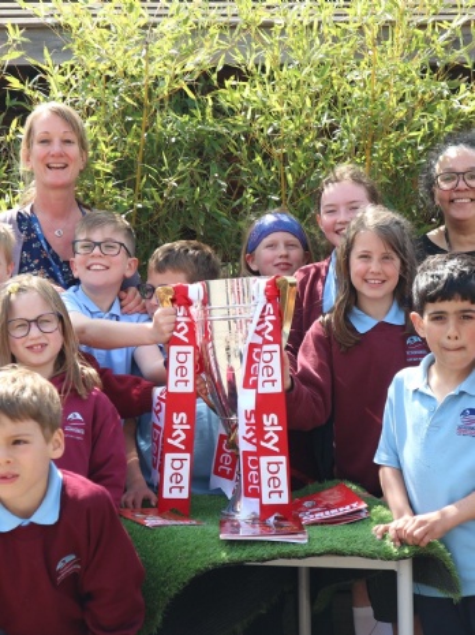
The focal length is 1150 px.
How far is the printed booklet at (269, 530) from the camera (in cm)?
291.4
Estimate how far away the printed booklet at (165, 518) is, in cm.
308.8
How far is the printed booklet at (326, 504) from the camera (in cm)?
309.9
